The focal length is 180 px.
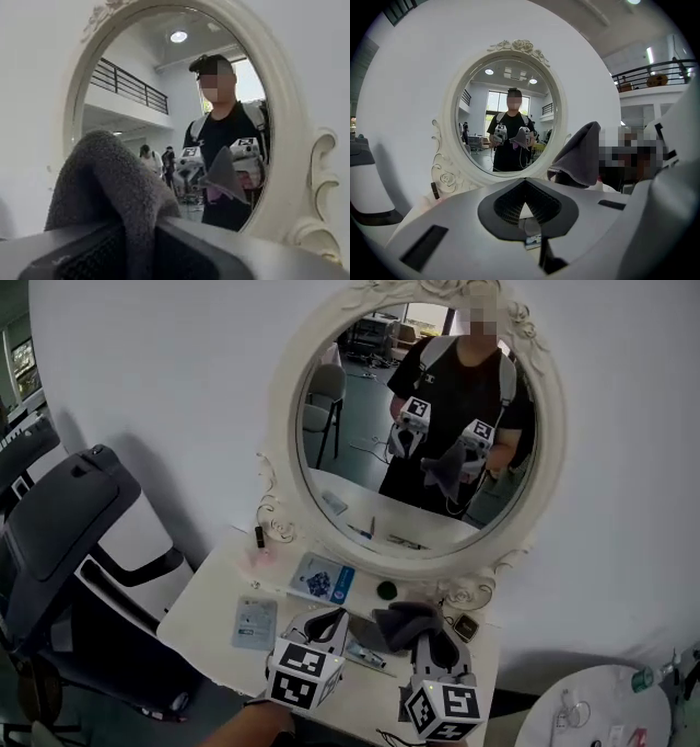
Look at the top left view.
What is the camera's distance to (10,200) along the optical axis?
60.2 centimetres

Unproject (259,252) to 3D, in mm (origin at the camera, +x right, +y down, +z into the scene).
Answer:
(36, 46, 70)

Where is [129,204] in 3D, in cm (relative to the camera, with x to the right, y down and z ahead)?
(-2.3, 3.4, 9.2)

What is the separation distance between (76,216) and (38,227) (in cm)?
60.2

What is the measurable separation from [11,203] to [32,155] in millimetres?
333

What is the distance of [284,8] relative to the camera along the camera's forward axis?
24.9cm

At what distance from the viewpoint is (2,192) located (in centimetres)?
65.6

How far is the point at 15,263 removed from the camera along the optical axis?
0.143ft

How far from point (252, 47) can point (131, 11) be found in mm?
310

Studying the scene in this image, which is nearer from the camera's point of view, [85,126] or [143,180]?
[143,180]

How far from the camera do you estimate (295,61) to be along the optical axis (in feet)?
0.812

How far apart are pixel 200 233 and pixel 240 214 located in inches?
10.02

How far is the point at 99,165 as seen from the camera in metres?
0.094

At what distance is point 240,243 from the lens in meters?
0.078

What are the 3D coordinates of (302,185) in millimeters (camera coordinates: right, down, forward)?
(177, 64, 240)

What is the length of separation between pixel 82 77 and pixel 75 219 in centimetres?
46.8

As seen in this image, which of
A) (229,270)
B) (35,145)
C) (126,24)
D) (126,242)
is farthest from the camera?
(35,145)

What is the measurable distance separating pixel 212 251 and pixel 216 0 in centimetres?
37.2

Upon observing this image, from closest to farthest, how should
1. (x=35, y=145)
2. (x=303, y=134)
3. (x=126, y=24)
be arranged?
(x=303, y=134) < (x=126, y=24) < (x=35, y=145)

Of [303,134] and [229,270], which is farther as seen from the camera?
[303,134]

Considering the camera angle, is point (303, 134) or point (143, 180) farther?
point (303, 134)

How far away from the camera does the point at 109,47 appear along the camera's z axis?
445 millimetres

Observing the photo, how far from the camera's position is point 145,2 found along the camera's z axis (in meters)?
0.363
